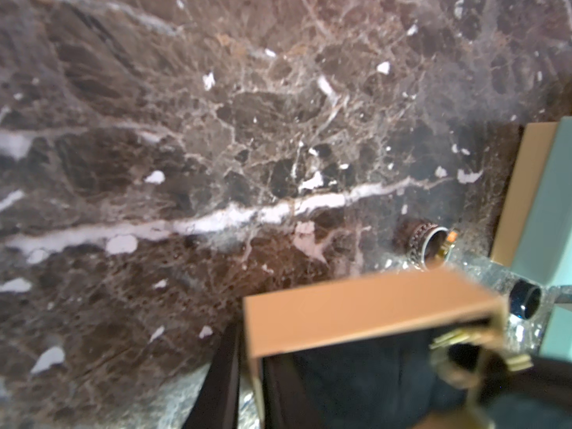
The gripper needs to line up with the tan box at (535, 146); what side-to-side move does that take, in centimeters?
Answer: Right 15.6 cm
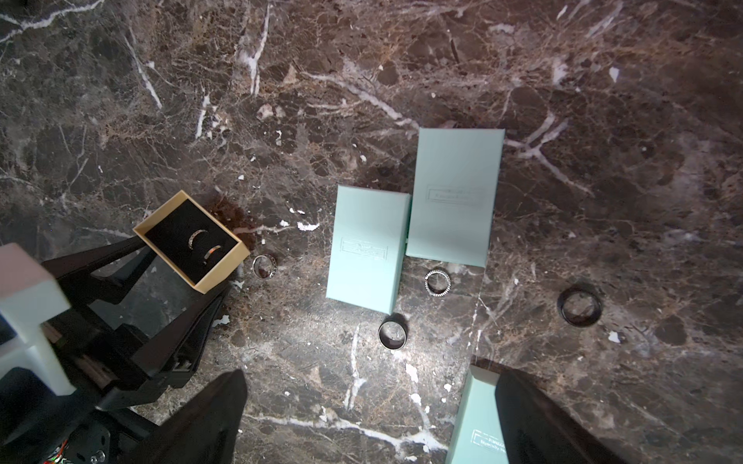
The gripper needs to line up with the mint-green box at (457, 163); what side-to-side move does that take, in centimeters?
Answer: Right 5.6 cm
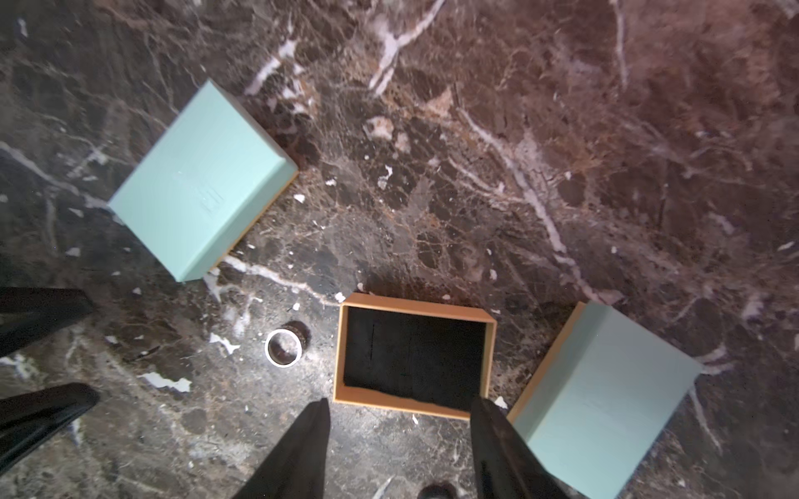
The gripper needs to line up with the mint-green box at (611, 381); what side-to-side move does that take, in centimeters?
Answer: Right 10.1 cm
